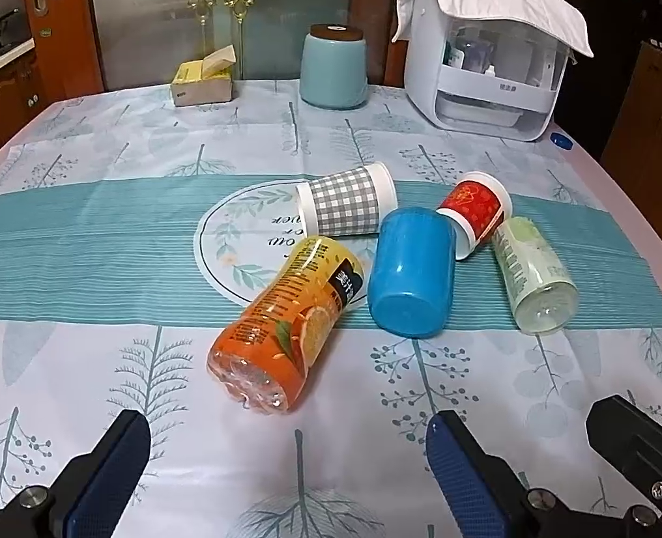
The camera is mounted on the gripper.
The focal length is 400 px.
Input: What is the distance between the camera and the table @ column 40, row 324?
1) 7 inches
2) 17 inches
3) 11 inches
Output: 3) 11 inches
Input: Find the real distance, not the image one, between the table @ column 40, row 324 and the orange bottle @ column 287, row 324.
1) 9 inches
2) 19 inches
3) 5 inches
Output: 1) 9 inches
Input: In this photo, does the checked cup @ column 347, row 198 lie less than 24 inches from the point the shot was taken from?
1) No
2) Yes
Output: 2) Yes
Input: Camera-to-pixel column 81, row 251 range?
1) 14 inches
2) 10 inches
3) 7 inches
Output: 1) 14 inches
